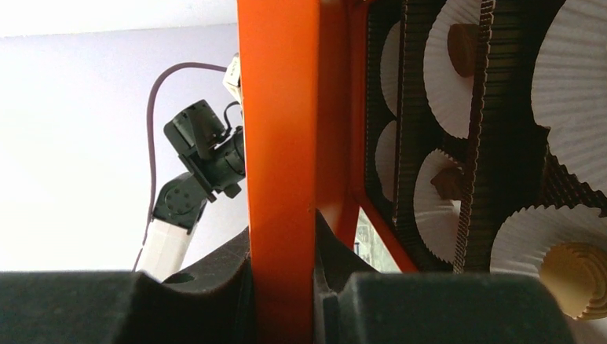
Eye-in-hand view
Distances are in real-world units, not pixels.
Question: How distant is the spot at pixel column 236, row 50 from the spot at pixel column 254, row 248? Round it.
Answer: About 0.79 meters apart.

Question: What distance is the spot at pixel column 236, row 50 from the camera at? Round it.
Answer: About 0.80 meters from the camera.

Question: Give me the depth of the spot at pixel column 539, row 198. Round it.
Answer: It's roughly 0.18 meters from the lens.

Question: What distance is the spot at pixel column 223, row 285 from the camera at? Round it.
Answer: The camera is 0.07 meters from the spot at pixel column 223, row 285.

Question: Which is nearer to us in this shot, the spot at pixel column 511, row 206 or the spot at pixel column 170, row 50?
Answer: I'd say the spot at pixel column 511, row 206.

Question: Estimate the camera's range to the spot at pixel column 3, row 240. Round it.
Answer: Estimated at 0.80 meters.

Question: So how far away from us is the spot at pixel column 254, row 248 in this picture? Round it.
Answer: Approximately 0.08 meters.

